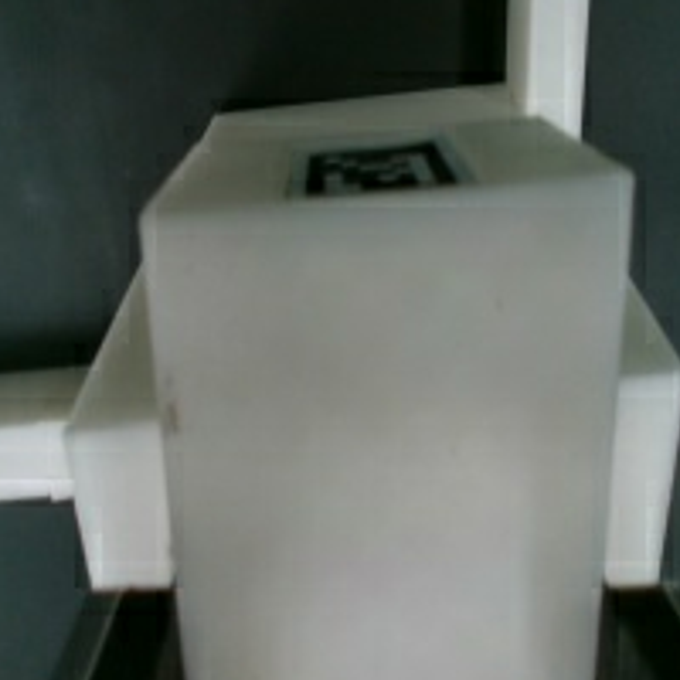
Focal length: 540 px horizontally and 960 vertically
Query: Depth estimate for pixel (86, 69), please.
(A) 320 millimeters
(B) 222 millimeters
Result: B
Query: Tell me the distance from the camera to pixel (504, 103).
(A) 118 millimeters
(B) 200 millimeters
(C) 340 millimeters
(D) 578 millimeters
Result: B
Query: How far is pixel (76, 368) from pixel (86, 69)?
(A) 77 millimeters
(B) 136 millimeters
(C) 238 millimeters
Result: A
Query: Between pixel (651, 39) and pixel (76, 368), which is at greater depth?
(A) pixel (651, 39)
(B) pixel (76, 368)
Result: B
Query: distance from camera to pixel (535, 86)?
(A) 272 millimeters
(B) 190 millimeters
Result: B
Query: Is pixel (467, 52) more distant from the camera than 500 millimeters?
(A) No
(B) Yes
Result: A
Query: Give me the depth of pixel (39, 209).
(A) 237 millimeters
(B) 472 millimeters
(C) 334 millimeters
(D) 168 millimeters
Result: A
